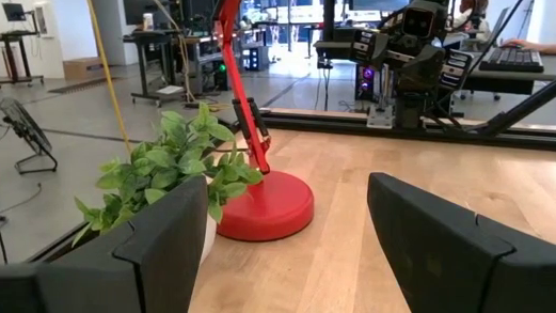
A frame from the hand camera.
Looking at the image, is the plant situated on the gripper's left or right? Tell me briefly.
=> To bring the tool in line with the plant, nudge it left.
What is the distance between the camera and the plant? Tell me briefly.
=> The plant sits 28.5 centimetres from the camera.
